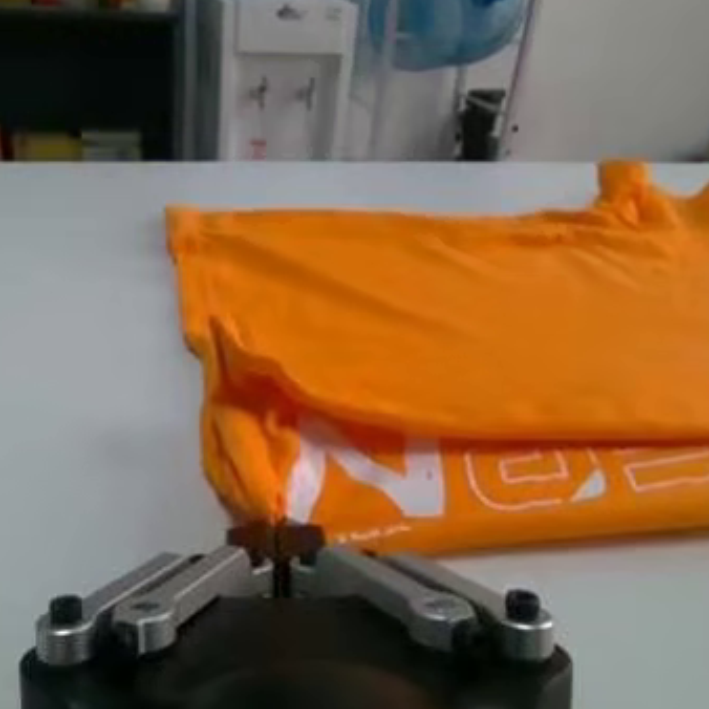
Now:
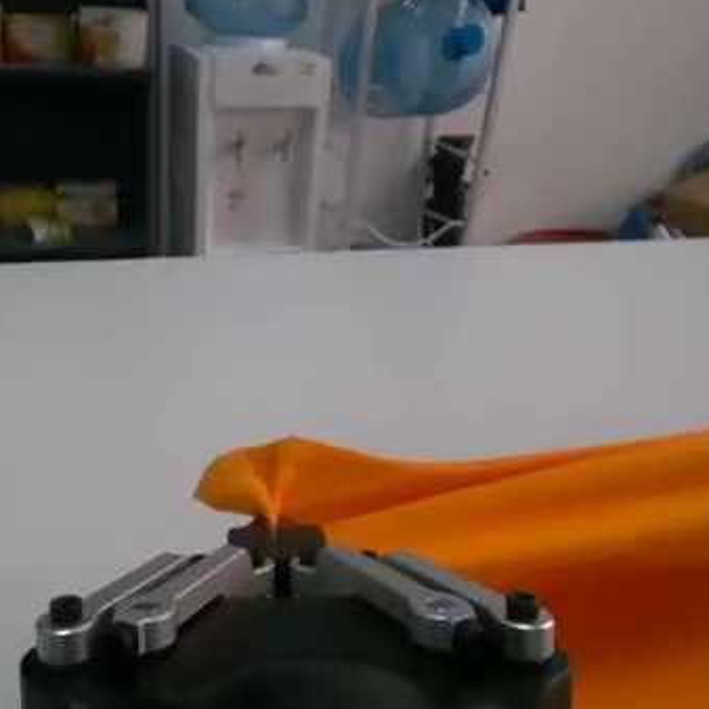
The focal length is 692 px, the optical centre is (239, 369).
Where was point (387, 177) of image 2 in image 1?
[415, 133]
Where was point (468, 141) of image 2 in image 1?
[499, 95]
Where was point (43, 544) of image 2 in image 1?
[15, 364]
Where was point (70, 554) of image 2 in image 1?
[39, 372]
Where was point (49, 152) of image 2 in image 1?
[75, 99]
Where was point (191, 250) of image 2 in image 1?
hidden
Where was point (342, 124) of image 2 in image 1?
[369, 76]
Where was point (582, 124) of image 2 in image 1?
[620, 82]
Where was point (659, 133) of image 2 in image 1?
[702, 92]
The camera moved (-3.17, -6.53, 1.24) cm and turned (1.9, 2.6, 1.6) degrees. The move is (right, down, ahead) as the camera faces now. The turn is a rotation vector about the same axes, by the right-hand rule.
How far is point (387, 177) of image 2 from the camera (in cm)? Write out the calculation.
In image 1: (415, 133)
Lens distortion: small
Without the rotation = (415, 133) rotated by (-1.9, -2.6, -1.6) degrees = (374, 156)
Disparity in y = 156 - 177 = -21 px
Pixels from centre = 156 - 369 = -213 px
Depth = (focal length × move down - pixels from centre × move ahead) / disparity = (692 × (-6.53) - (-213) × 1.24) / (-21) = (-4518.76 - (-264.12)) / (-21) = -4254.64 / (-21) = 202.6 cm
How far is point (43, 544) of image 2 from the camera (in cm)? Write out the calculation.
In image 1: (15, 364)
Lens distortion: small
Without the rotation = (15, 364) rotated by (-1.9, -2.6, -1.6) degrees = (-20, 394)
Disparity in y = 394 - 544 = -150 px
Pixels from centre = 394 - 369 = 25 px
Depth = (focal length × move down - pixels from centre × move ahead) / disparity = (692 × (-6.53) - 25 × 1.24) / (-150) = (-4518.76 - 31) / (-150) = -4549.76 / (-150) = 30.3 cm
